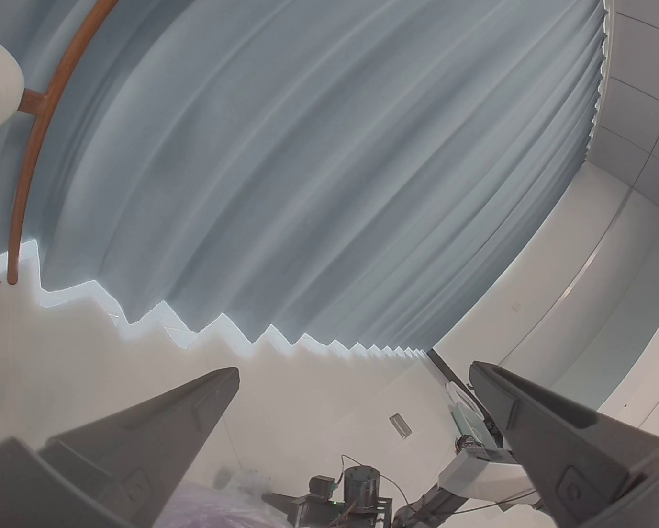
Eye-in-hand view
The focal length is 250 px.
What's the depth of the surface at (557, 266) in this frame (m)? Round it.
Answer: 1.87 metres.
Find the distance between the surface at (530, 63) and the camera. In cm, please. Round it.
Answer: Roughly 59 centimetres.
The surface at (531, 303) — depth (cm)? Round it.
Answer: Depth: 195 centimetres.
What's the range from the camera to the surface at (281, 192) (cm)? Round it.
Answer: I'd estimate 53 centimetres.
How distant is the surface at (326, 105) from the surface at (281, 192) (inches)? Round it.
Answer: I get 9 inches.
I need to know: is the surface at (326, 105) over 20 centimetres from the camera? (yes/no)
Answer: Yes
